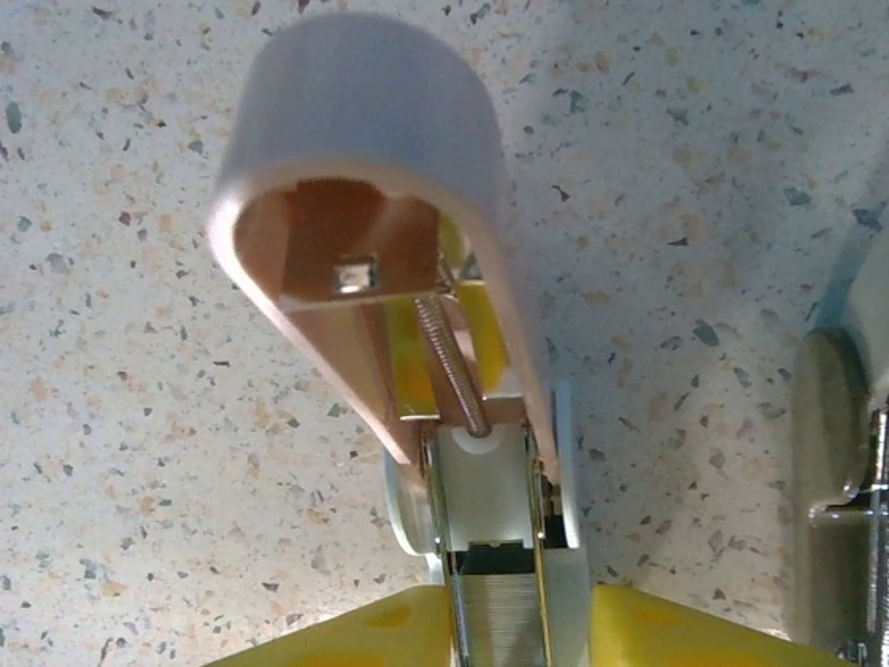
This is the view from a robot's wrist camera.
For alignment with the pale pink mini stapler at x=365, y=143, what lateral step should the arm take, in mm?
Maybe 11 mm to the left.
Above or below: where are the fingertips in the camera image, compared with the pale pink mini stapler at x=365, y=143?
In the camera image, the fingertips are below the pale pink mini stapler at x=365, y=143.
